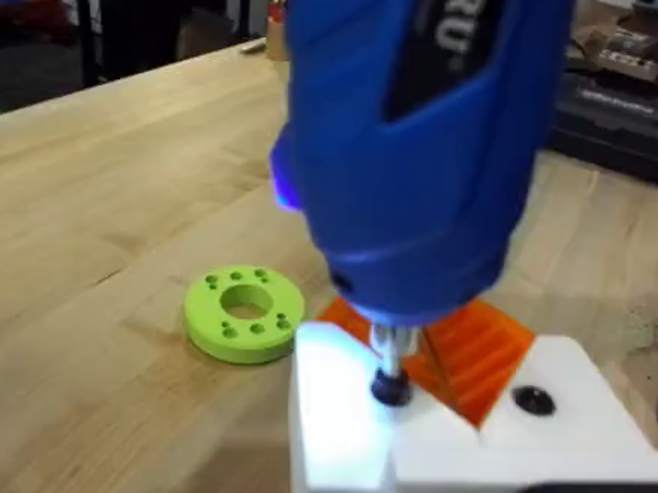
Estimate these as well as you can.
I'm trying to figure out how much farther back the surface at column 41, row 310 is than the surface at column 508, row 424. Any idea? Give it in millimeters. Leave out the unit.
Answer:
270
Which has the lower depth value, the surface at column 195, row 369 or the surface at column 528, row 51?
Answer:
surface at column 528, row 51
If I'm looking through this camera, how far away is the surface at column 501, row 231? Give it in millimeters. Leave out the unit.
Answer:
87
